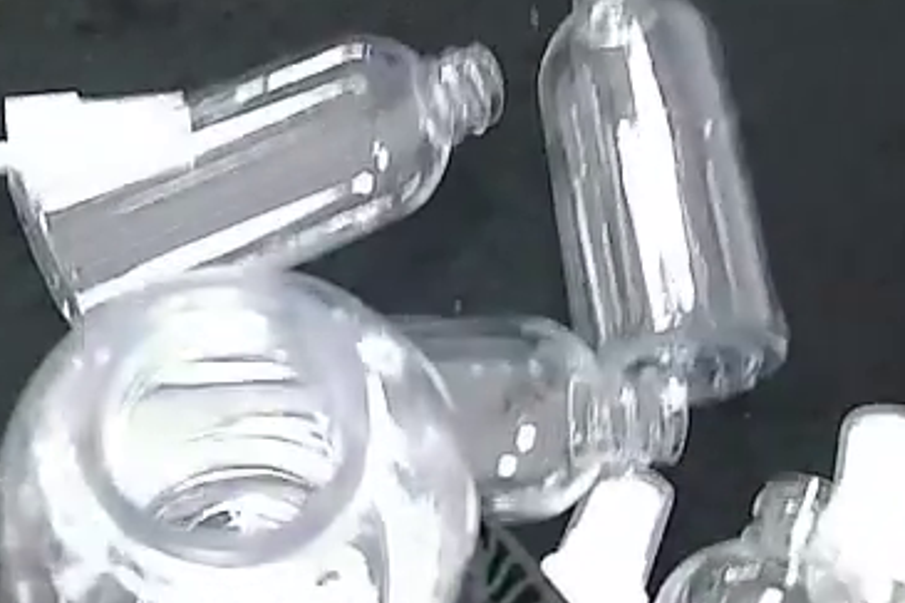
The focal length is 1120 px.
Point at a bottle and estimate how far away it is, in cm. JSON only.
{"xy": [660, 239], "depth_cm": 22.8}
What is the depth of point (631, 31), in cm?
24.7
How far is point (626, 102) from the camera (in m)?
0.242
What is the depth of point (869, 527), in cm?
22.7
